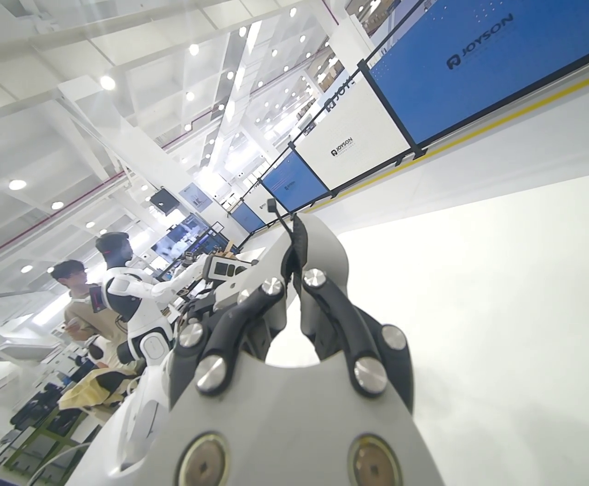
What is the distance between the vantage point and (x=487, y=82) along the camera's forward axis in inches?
65.05

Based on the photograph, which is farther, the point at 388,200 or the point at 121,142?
the point at 121,142

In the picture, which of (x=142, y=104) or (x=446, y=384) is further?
(x=142, y=104)

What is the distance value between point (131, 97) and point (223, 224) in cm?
405.5

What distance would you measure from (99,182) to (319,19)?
8.909 m

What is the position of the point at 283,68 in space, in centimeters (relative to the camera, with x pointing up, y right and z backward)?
(571.1, -51.4, -718.3)

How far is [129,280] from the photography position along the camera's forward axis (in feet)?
4.509

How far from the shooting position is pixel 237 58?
6.599 m

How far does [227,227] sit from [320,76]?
5.932 metres

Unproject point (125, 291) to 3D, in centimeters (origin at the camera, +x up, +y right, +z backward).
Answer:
(-39.4, -115.5, -136.3)

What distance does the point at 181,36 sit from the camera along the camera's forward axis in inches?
198.79

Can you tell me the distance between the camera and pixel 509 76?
5.152 ft

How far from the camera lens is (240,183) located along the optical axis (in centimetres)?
653.8

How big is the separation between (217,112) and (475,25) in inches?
295.83

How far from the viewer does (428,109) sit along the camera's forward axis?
1967 mm

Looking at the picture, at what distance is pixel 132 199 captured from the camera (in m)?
6.160

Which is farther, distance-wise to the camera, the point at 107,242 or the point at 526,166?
the point at 107,242
